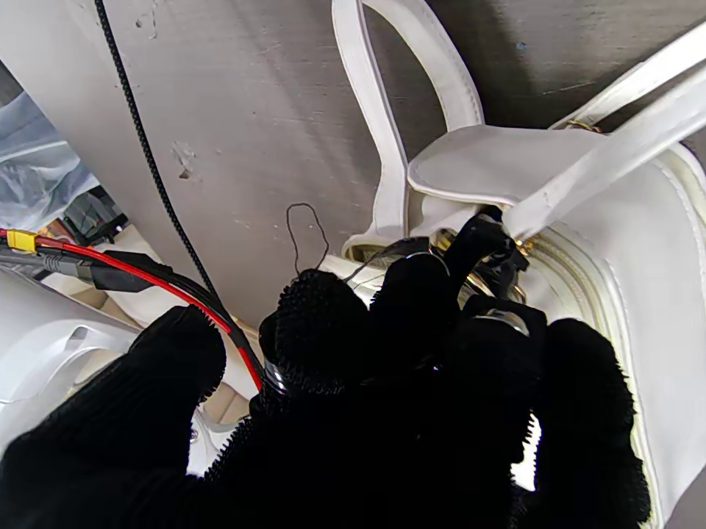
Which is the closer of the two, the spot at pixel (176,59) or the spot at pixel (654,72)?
spot at pixel (654,72)
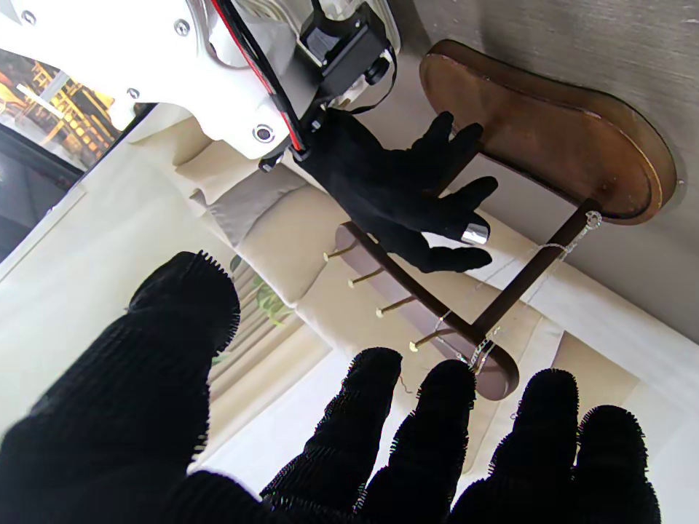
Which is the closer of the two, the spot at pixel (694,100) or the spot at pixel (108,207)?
spot at pixel (694,100)
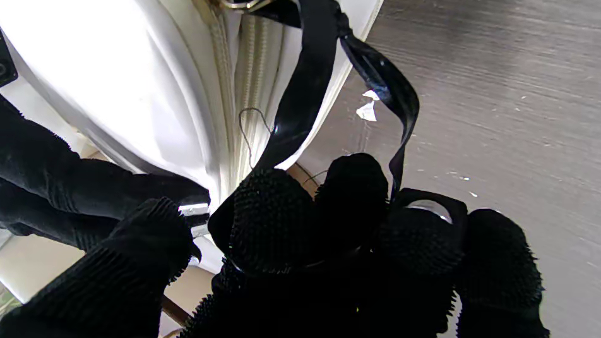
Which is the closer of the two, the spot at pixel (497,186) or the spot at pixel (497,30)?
spot at pixel (497,30)
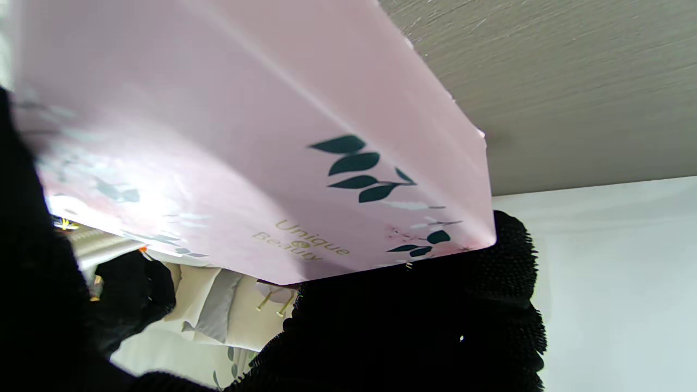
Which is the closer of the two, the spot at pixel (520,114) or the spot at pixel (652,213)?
spot at pixel (520,114)
